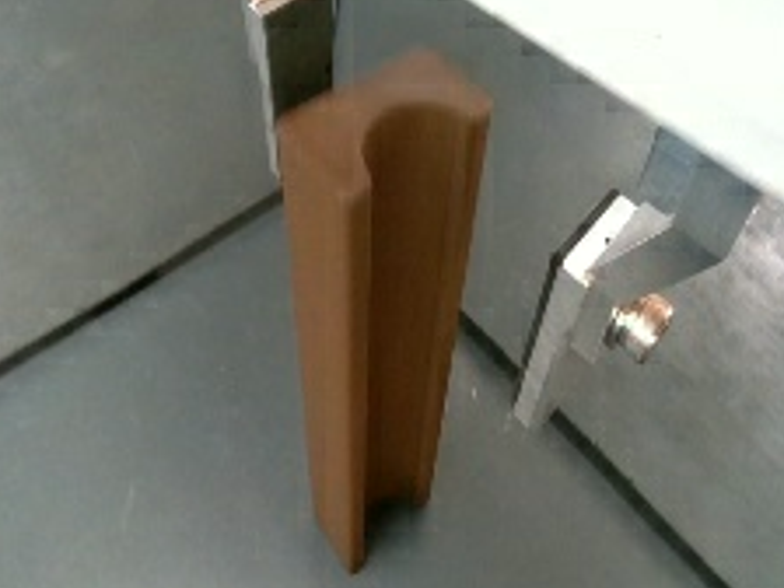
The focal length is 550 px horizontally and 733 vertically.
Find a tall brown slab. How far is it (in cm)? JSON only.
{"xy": [365, 229], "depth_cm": 12.6}
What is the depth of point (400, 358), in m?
0.194
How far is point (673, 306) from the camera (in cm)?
24.2
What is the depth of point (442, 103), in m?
0.136
